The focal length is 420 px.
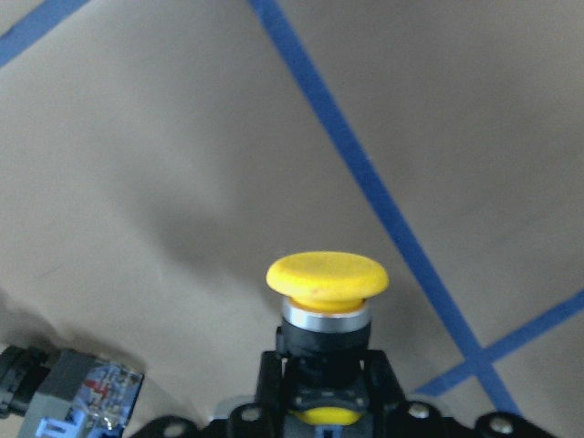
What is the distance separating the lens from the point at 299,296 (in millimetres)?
134

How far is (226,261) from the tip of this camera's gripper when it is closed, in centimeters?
8.6

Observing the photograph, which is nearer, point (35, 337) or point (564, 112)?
point (564, 112)

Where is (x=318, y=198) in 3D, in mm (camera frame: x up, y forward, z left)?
(10, 216, -11)

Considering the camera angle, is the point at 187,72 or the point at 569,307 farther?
the point at 569,307

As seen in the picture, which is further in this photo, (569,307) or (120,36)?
(569,307)

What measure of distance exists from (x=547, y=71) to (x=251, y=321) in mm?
196

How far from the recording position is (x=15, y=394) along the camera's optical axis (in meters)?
0.206

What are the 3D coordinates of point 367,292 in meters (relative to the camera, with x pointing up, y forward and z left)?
(-0.024, 0.136, -0.023)

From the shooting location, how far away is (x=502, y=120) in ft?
0.681

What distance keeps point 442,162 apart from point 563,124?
0.198 feet

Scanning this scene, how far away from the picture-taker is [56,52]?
0.652 feet

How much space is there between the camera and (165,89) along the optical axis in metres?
0.204

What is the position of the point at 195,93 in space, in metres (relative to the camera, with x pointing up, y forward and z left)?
(0.061, 0.205, 0.049)

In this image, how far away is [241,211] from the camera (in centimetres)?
21.6

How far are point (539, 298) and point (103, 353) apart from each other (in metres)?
0.242

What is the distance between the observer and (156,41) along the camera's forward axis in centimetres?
20.0

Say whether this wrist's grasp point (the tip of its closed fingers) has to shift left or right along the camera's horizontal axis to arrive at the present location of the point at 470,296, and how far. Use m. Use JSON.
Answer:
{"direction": "right", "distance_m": 0.083}

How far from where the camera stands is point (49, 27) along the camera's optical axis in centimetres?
19.6

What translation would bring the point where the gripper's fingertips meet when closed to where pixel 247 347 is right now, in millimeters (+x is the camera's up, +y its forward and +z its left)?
(-13, 74, 39)

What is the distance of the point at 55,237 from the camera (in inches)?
8.61

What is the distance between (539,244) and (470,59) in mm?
101

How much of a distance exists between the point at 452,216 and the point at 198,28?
15.6 cm

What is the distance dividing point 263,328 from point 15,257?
0.135 m

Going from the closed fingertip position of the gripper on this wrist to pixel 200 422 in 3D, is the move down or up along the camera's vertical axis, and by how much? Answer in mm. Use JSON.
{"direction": "down", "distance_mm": 60}
